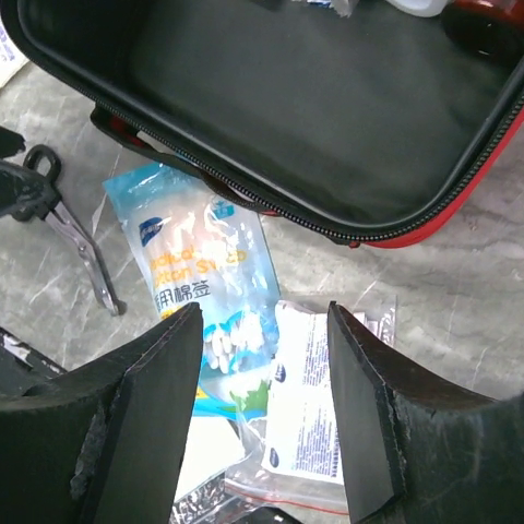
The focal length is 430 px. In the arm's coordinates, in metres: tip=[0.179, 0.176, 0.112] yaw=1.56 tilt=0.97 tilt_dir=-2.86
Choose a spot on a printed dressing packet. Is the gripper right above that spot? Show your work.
Printed dressing packet: at (199, 248)
Where the gripper would land: (340, 298)
Offset right in the picture ≈ -0.084 m
Offset up in the picture ≈ 0.029 m
Picture right, in the arm's axes = (cos(yaw), sin(yaw)) = (cos(1.56), sin(1.56)) = (0.011, 1.000)
Picture up, in the arm's axes = (-sin(yaw), cos(yaw)) = (-1.000, 0.011)
Move = offset right * picture right + offset up * picture up = -0.084 * (0.011, 1.000) + 0.029 * (-1.000, 0.011) = (-0.030, -0.084) m
Target = tip + move = (0.179, 0.176) + (-0.030, -0.084) = (0.149, 0.092) m
Length of the move = sqrt((-0.030)^2 + (-0.084)^2) = 0.089 m
Lined up (within 0.02 m)? 0.089 >= 0.02, so no
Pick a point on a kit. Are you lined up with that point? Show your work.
Kit: at (356, 126)
Where the gripper would land: (340, 298)
Offset right in the picture ≈ 0.011 m
Offset up in the picture ≈ 0.095 m
Picture right, in the arm's axes = (cos(yaw), sin(yaw)) = (cos(1.56), sin(1.56)) = (0.011, 1.000)
Picture up, in the arm's axes = (-sin(yaw), cos(yaw)) = (-1.000, 0.011)
Move = offset right * picture right + offset up * picture up = 0.011 * (0.011, 1.000) + 0.095 * (-1.000, 0.011) = (-0.095, 0.012) m
Target = tip + move = (0.179, 0.176) + (-0.095, 0.012) = (0.084, 0.188) m
Length of the move = sqrt((-0.095)^2 + 0.012^2) = 0.096 m
Lined up (within 0.02 m)? 0.096 >= 0.02, so no
